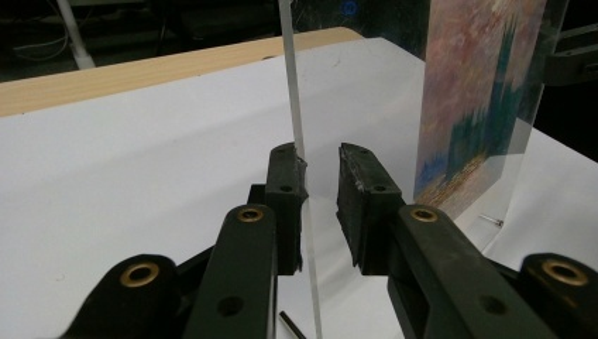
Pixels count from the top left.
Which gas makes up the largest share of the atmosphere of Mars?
Carbon dioxide
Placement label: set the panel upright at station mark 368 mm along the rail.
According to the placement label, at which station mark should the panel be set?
The panel should be set at the 368 mm mark.
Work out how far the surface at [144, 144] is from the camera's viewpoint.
around 0.322 m
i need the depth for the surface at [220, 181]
around 0.307 m
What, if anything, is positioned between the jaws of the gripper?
The edge of a clear, transparent sheet is between the jaws, which are still open around it.
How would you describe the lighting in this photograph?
The white surface is softly lit, while the background at the top is dark.
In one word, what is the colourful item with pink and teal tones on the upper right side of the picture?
Painting
